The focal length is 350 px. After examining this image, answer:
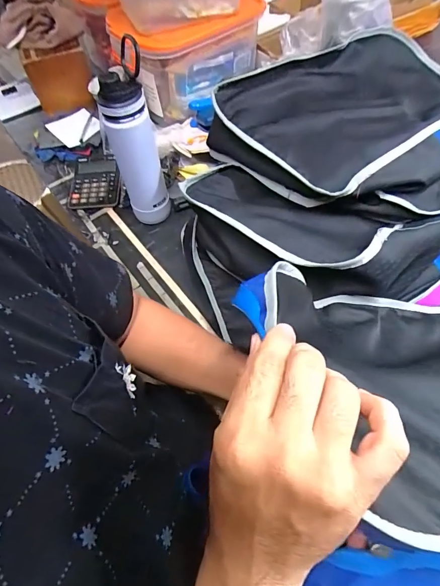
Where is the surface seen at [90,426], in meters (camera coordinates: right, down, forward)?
(-0.099, 0.102, 0.269)

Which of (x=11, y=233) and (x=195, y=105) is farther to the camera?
(x=195, y=105)

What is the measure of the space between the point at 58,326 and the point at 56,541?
0.144 m

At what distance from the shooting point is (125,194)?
2.484 ft

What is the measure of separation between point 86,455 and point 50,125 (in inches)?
35.73

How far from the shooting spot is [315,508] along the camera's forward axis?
175 millimetres

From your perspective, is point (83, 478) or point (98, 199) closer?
point (83, 478)

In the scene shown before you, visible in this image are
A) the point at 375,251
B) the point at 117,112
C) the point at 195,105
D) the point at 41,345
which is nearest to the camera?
the point at 41,345

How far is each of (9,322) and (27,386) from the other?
4.4 centimetres

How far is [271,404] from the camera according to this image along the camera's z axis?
188 mm

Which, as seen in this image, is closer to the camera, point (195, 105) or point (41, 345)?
point (41, 345)

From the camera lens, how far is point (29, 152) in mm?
871

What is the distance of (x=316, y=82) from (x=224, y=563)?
0.694 meters

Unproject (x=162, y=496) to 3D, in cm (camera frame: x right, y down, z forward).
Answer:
(-5.4, 19.0, 32.9)

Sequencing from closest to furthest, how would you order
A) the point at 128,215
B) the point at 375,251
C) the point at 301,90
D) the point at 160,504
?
the point at 160,504 → the point at 375,251 → the point at 301,90 → the point at 128,215

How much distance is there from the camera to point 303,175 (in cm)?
48.2

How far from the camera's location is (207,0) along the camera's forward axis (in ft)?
2.653

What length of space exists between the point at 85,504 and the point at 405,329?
396mm

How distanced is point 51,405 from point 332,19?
907 mm

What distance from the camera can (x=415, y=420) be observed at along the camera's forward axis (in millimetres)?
244

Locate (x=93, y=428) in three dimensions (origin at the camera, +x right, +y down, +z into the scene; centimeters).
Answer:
(-9.7, 10.5, 27.2)

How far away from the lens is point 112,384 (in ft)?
0.977

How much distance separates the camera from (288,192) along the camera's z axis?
51.2cm
